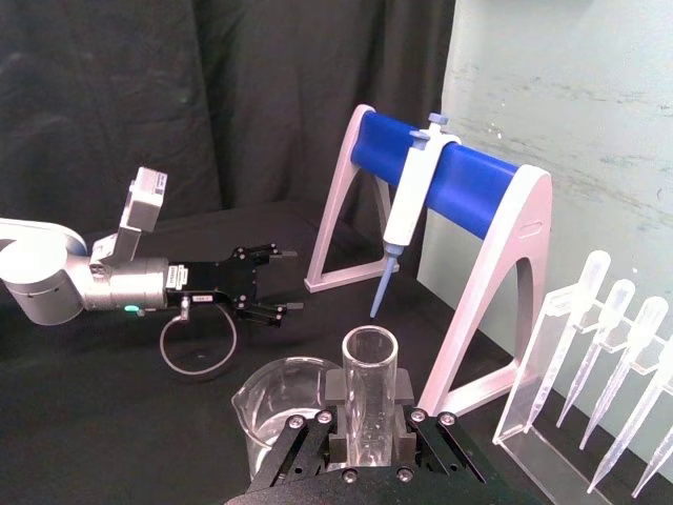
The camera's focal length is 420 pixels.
pixel (155,197) vs the white-and-blue pipettor located at (408,198), which is further away
Answer:
The white-and-blue pipettor located at (408,198).
Find which of pixel (591,280) and pixel (154,282) lies farther from the camera.
Answer:
Pixel (154,282).
Estimate the distance between the camera and pixel (119,478). Measure in cm.
Answer:
37.9 centimeters.
Tell me the distance from the viewpoint to pixel (282,375). Measure in cm.
Answer:
35.3 centimeters.
Measure pixel (155,197) to pixel (154,282), straight line. Measure in cm.
Answer:
12.3 centimeters.
Work out how far pixel (133,165) is from the camera's viewpoint. Measure in cm.
Answer:
76.6 centimeters.
Depth reading at pixel (374,285), in cm?
Answer:
67.1 centimeters.
